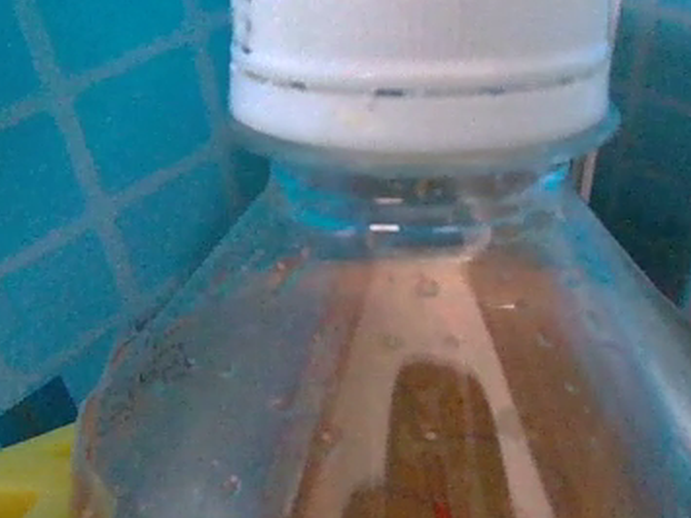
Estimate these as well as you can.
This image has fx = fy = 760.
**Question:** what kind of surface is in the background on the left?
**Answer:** Blue-teal tiles with grout lines

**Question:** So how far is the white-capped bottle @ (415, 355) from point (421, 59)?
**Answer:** 0.026 m.

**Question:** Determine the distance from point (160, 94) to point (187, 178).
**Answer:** 0.028 m.

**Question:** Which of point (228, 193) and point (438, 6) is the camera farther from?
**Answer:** Point (228, 193).

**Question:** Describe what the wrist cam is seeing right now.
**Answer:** A clear bottle with a white cap fills most of the view, seen close up. Behind it are blue-teal tiles with lighter grout lines, and something yellow shows at the lower left edge. The image is grainy, and brownish shapes show through or reflect in the bottle.

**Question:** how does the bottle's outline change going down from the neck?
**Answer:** It flares out into wide sloping shoulders

